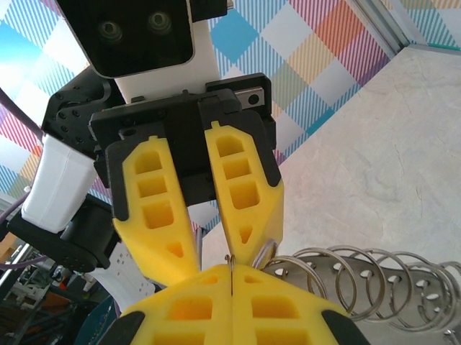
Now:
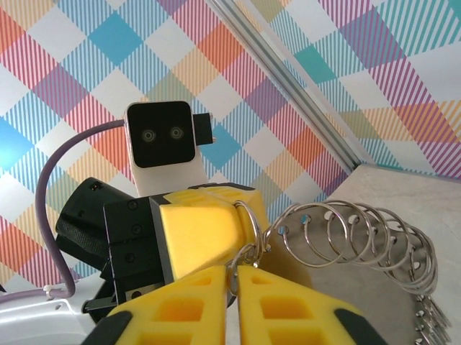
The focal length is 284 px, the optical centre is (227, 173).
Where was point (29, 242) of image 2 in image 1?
hidden
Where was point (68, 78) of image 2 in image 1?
out of view
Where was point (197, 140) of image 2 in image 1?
moved
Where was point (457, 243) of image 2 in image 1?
out of view
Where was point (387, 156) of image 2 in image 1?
[441, 32]
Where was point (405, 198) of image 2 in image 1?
[448, 89]
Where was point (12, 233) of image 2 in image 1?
hidden
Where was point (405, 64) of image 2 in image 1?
out of view
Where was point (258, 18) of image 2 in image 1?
out of view
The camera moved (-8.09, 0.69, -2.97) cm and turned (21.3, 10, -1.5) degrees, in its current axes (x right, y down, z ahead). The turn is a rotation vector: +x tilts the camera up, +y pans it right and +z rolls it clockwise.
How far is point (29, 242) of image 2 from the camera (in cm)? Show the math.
Match in image 1: hidden, so can't triangulate
Depth by eye ≈ 67.4 cm
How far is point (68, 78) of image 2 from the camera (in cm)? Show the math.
Match in image 1: out of view, so can't triangulate
Depth by eye ≈ 64.1 cm
